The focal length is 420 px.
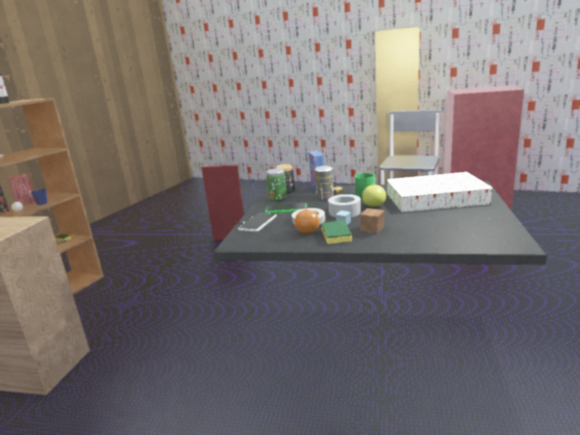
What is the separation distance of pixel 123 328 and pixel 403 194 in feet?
5.88

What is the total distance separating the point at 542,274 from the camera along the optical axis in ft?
8.36

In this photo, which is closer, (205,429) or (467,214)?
(467,214)

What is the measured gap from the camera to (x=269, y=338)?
219.1cm

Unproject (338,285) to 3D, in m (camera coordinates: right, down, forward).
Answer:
(0.303, 0.423, 2.637)

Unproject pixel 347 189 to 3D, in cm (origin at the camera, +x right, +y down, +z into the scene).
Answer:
(23.5, -11.3, 172.3)

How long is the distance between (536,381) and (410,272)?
103.5 cm

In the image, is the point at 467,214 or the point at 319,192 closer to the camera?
the point at 467,214

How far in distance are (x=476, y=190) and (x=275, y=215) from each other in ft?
2.26

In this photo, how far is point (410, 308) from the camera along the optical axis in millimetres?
2331

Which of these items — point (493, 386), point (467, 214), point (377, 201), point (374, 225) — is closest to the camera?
point (374, 225)

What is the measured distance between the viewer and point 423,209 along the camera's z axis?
143.3 centimetres

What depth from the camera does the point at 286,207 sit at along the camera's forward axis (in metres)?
1.55

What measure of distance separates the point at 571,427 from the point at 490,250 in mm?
944

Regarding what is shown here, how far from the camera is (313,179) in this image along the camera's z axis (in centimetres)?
174.3

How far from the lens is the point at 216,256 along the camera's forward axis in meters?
1.27

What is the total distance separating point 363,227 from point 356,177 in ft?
1.05

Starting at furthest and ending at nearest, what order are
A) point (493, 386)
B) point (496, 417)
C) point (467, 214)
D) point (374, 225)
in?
point (493, 386), point (496, 417), point (467, 214), point (374, 225)

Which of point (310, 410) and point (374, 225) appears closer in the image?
point (374, 225)

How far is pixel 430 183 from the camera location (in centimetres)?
151.3

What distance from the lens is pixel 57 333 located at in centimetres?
200.6

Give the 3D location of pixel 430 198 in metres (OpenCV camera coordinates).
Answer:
(0.472, -0.066, 1.419)

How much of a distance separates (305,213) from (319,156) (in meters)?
0.44
